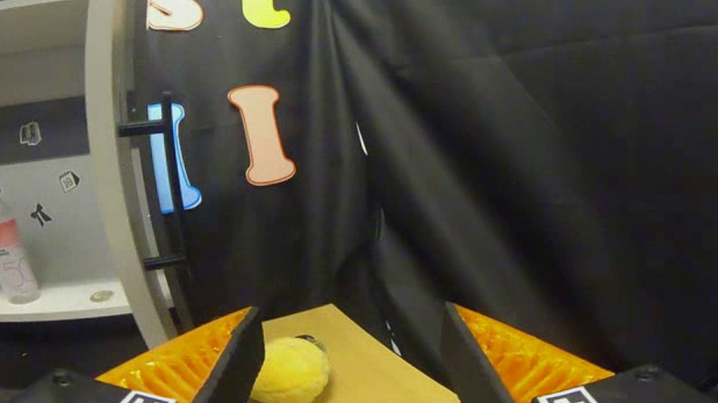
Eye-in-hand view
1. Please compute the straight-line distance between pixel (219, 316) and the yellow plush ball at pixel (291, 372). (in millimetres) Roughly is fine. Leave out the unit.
414
